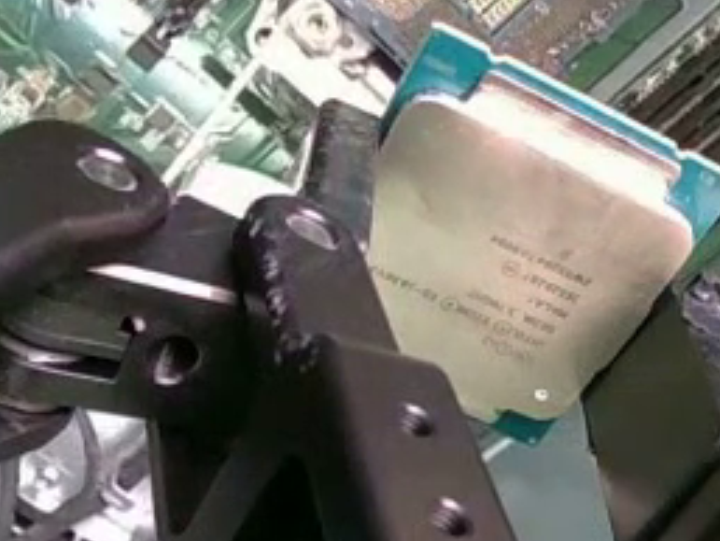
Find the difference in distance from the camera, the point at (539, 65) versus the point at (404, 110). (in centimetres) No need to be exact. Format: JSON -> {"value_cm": 12}
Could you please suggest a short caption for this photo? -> Gripper beside a computer processor
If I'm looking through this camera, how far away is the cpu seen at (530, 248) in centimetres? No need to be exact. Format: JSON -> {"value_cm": 14}
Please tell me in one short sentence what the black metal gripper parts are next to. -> They are next to a silver processor with a blue-green edge.
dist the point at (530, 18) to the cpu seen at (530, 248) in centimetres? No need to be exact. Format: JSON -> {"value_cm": 12}
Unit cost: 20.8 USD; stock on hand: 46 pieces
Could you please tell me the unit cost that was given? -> 20.8 USD
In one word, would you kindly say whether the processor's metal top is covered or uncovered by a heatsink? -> Uncovered
